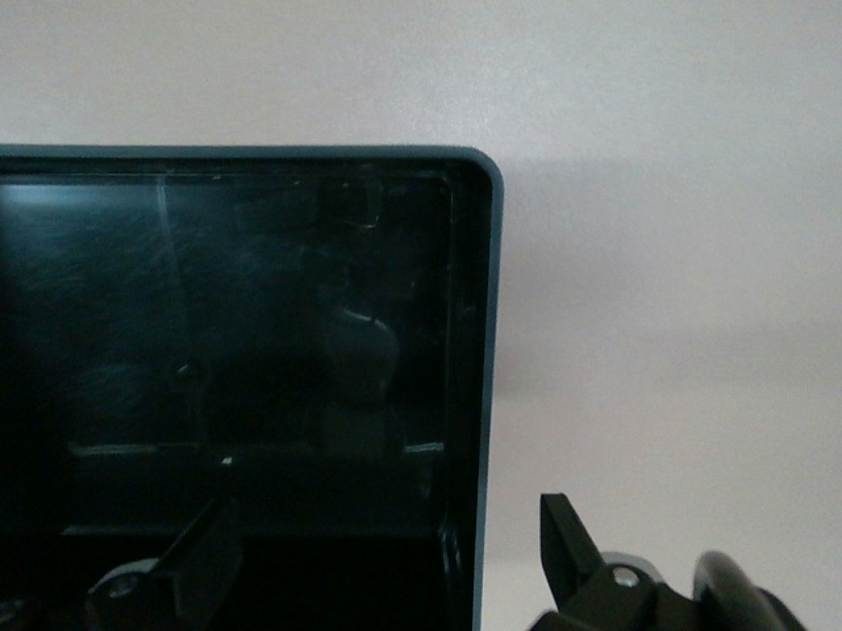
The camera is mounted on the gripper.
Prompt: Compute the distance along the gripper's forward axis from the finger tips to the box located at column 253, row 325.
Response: 4.8 inches

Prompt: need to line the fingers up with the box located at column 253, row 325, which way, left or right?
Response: left

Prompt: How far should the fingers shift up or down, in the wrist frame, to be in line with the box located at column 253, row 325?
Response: up: 1.6 inches

